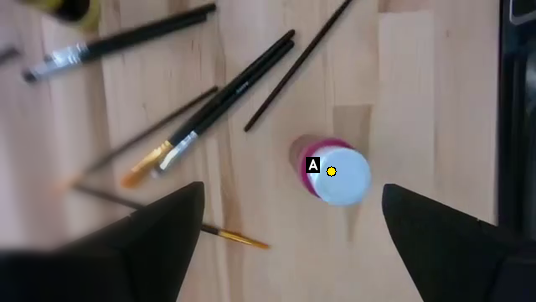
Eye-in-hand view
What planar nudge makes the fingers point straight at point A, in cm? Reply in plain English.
1.8 cm to the right and 0.6 cm up, roughly.
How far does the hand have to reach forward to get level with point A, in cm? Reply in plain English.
1.7 cm forward.
